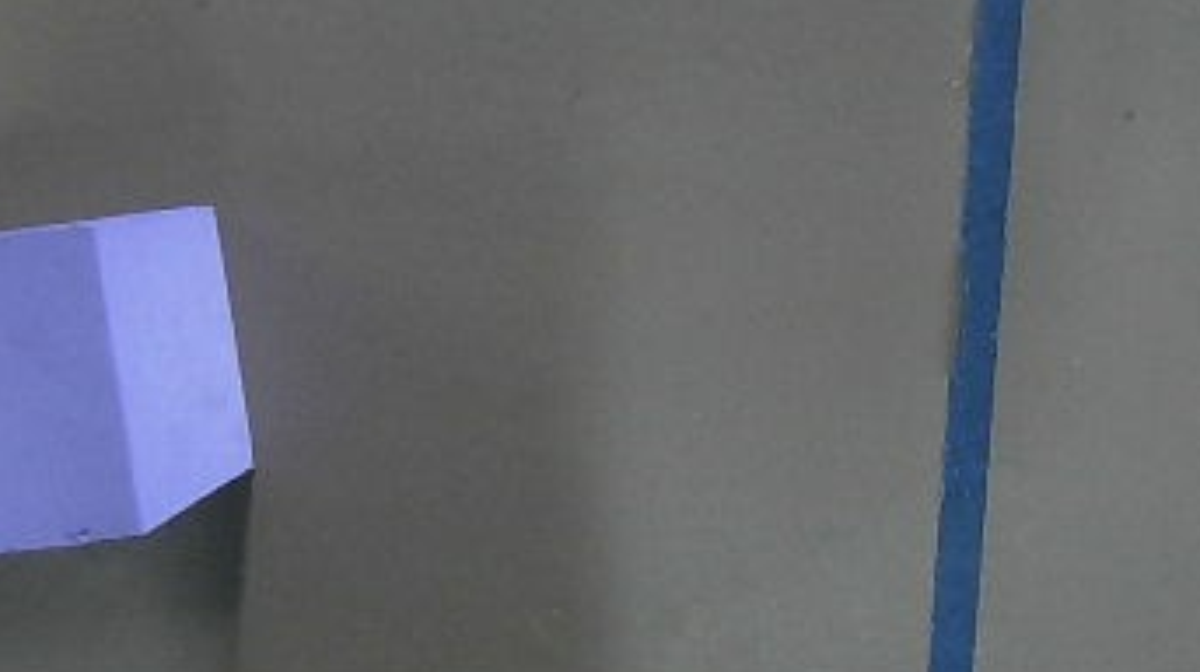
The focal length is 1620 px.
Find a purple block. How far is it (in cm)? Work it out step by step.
Location: (5, 386)
Opposite edges: (0, 233), (46, 552)
Apparent size = sqrt((46 - 0)**2 + (552 - 233)**2) = 322 px
True size ~ 6.0 cm
Distance = focal length * true size / apparent size = 1620 * 6.0 / 322 = 30.2 cm
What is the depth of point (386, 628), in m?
0.37
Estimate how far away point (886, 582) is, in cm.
36.4
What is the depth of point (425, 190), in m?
0.36
